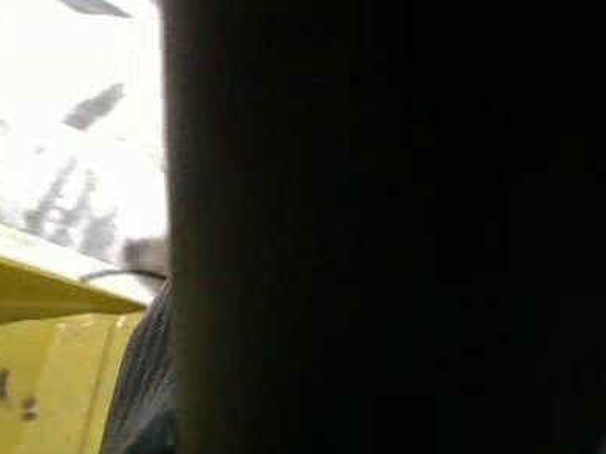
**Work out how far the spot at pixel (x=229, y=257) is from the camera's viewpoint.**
around 6.2 centimetres

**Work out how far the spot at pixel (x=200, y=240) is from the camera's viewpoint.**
around 6.4 centimetres

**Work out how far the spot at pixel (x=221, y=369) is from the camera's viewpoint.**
around 6.7 centimetres

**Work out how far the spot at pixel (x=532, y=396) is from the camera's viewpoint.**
around 6.5 centimetres

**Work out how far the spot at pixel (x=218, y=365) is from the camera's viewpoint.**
around 6.7 centimetres

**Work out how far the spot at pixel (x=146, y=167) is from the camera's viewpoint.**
around 104.4 centimetres

